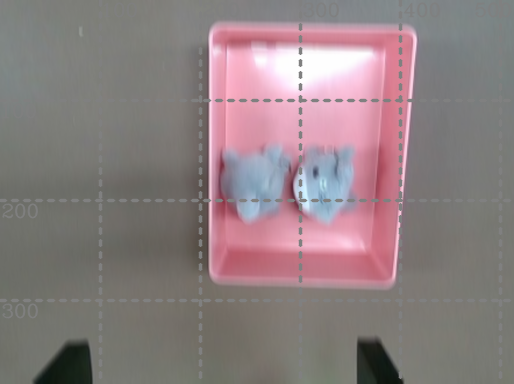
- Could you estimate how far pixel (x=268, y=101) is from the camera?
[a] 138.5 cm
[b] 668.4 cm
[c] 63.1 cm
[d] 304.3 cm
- [c] 63.1 cm
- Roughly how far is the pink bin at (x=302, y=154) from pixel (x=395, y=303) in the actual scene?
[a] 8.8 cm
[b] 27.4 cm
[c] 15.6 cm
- [b] 27.4 cm
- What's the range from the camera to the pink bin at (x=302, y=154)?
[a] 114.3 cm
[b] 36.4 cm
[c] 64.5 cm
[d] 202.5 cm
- [c] 64.5 cm
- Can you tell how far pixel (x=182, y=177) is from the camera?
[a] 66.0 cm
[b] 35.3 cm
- [a] 66.0 cm
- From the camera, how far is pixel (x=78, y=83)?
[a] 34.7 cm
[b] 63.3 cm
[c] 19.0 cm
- [b] 63.3 cm
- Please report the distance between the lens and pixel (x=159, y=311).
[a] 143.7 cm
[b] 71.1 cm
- [b] 71.1 cm
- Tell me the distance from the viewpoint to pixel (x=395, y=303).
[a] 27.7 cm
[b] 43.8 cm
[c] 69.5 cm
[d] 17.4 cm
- [c] 69.5 cm
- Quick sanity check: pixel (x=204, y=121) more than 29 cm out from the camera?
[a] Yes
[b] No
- [a] Yes
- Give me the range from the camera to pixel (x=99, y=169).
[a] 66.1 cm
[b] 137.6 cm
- [a] 66.1 cm
